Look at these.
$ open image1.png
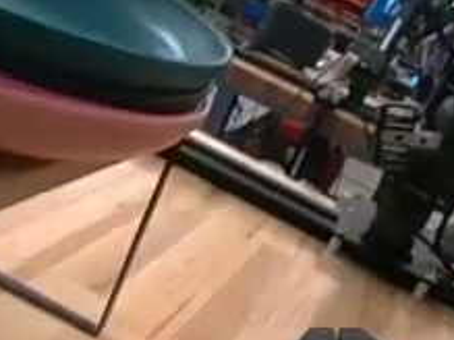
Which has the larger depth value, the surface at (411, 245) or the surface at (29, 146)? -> surface at (411, 245)
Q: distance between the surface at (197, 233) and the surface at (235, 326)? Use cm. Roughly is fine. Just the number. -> 16
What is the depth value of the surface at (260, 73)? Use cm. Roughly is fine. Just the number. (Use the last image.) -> 197
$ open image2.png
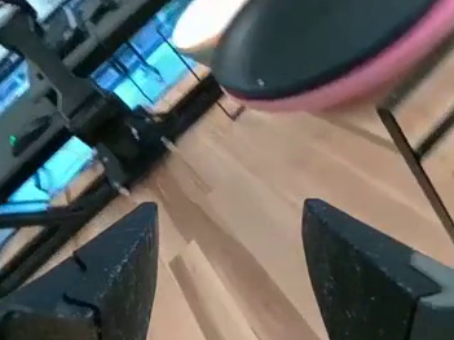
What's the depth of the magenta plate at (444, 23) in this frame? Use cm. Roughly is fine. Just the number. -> 23
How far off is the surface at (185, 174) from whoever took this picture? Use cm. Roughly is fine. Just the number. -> 63
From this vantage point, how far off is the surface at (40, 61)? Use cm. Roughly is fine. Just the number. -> 65
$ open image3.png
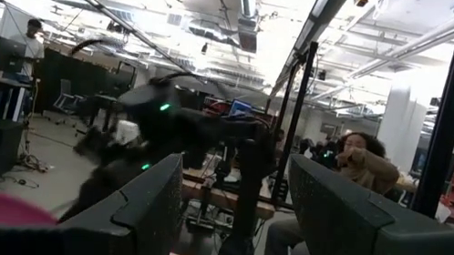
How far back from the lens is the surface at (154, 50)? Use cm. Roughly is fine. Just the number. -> 582
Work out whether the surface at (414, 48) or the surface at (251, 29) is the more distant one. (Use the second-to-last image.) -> surface at (251, 29)
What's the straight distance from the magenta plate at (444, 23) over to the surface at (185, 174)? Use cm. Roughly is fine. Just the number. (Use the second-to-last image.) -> 44
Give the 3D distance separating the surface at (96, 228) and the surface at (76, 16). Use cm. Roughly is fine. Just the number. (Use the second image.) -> 66
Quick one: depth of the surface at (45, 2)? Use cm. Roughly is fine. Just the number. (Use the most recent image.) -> 518
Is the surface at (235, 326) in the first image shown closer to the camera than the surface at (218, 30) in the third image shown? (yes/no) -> Yes
